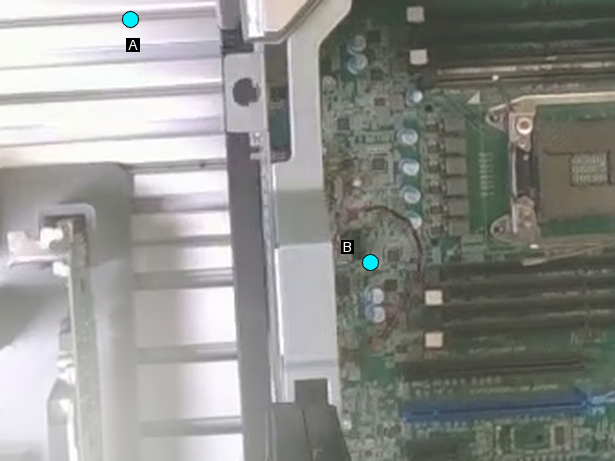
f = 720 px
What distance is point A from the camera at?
364 mm
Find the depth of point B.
362 mm
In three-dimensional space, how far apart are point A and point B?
175 mm
